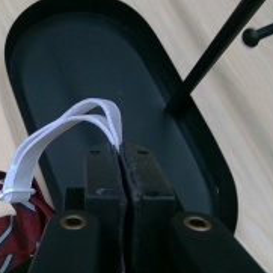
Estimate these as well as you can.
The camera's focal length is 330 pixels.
farther from viewpoint the spot at pixel <214, 184> vs the spot at pixel <233, 103> = spot at pixel <233, 103>
the spot at pixel <192, 231> camera distance (m) = 0.069
the spot at pixel <64, 150> ↔ the spot at pixel <190, 196> distance (m) = 0.126
